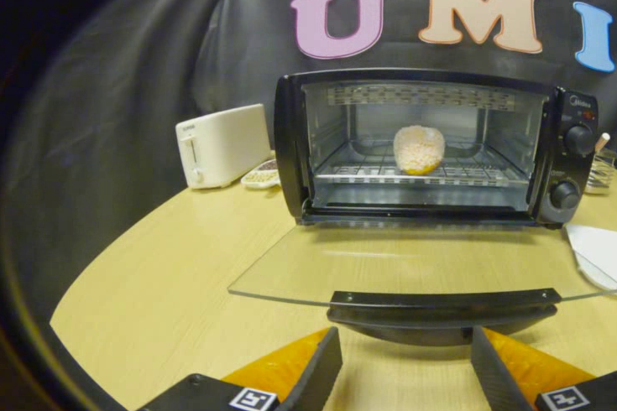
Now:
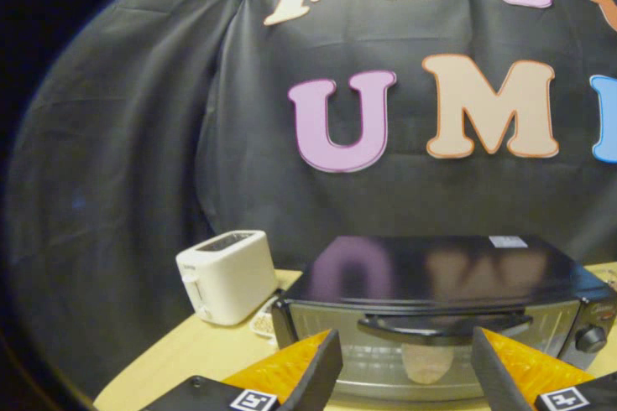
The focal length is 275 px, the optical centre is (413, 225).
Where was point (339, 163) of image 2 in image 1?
[335, 51]
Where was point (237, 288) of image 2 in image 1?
[232, 151]
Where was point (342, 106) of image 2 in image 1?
[340, 9]
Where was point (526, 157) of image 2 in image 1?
[511, 50]
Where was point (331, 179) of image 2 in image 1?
[327, 64]
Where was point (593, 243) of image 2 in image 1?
hidden
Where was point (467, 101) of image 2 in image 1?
[456, 3]
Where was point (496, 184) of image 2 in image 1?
[483, 70]
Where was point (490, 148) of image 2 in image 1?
[477, 39]
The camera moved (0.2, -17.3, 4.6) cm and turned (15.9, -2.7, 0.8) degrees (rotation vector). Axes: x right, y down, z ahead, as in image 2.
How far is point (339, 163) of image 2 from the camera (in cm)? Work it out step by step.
Same point in image 1: (335, 51)
Lens distortion: too large to triangulate
Depth ≈ 66.9 cm
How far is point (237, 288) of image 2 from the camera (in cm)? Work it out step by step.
Same point in image 1: (232, 151)
Lens distortion: too large to triangulate
Depth ≈ 42.7 cm
